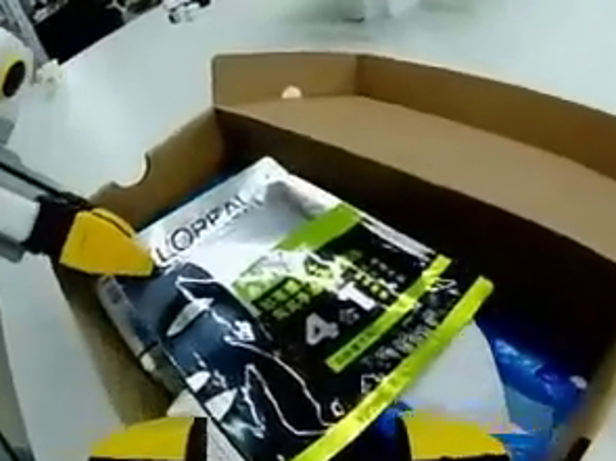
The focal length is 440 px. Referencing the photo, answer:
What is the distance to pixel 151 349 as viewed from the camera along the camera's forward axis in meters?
0.231

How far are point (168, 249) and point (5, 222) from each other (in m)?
0.086

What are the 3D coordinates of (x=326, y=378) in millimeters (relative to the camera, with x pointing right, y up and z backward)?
(7, -55, -157)

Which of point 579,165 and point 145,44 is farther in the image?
point 145,44

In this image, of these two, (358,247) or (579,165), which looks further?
(579,165)

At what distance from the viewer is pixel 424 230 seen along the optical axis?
199 mm

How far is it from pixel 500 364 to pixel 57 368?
30.8cm

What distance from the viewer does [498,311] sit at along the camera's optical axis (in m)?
0.172

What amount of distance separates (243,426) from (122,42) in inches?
50.06

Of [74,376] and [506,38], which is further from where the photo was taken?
[506,38]

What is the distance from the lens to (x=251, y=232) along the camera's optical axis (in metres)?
0.220

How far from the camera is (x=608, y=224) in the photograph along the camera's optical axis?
6.17 inches

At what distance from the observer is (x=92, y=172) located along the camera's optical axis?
0.520m

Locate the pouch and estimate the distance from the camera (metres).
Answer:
(295,307), 0.183 metres

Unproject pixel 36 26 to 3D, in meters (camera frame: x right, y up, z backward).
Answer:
(-1.557, 1.180, -1.984)

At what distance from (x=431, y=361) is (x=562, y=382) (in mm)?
54

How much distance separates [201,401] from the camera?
16.0 centimetres

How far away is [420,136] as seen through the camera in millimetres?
274

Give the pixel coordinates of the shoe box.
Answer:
(504, 182)
